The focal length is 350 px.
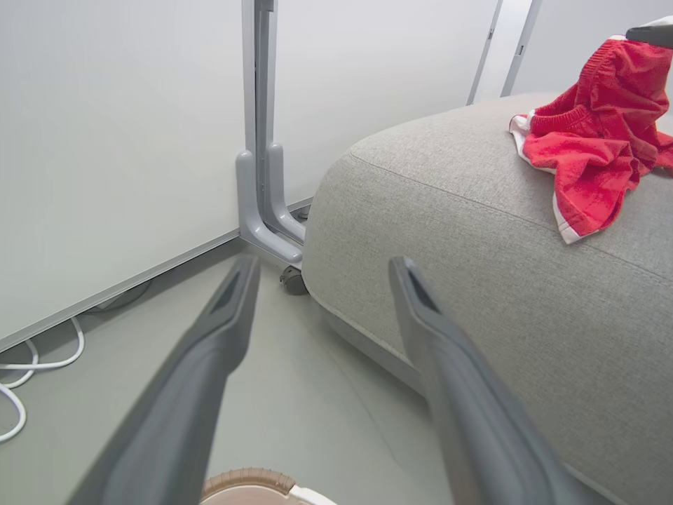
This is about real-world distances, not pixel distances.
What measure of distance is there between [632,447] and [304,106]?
71.6cm

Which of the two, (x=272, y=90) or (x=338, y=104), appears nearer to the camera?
(x=272, y=90)

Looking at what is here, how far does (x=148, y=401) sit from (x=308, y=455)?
1.490ft

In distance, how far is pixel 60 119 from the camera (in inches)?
15.45

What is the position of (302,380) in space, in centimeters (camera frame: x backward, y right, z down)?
(-53.8, -5.2, 19.9)

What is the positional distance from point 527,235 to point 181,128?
1.629 feet

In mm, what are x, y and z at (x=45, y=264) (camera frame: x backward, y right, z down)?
(-450, -393, 17)

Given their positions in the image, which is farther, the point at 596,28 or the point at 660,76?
the point at 596,28

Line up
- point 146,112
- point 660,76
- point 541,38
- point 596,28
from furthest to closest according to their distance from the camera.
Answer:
point 541,38, point 596,28, point 146,112, point 660,76

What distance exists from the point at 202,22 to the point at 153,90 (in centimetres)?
12.2

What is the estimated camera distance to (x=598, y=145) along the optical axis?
1.032 ft

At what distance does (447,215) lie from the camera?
34.3 cm

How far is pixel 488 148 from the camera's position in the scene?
391 mm

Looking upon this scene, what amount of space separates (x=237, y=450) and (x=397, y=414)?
229 mm

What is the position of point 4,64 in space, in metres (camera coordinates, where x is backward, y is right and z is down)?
(-0.330, -0.346, -0.196)

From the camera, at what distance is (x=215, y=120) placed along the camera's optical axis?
0.562 m

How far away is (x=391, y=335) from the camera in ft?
1.426

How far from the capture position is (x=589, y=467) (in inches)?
12.72

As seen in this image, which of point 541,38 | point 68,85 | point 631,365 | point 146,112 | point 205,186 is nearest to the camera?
point 631,365

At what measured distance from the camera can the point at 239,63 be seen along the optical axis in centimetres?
54.9

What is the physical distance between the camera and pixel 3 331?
442 mm

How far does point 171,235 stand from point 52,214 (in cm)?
18.3
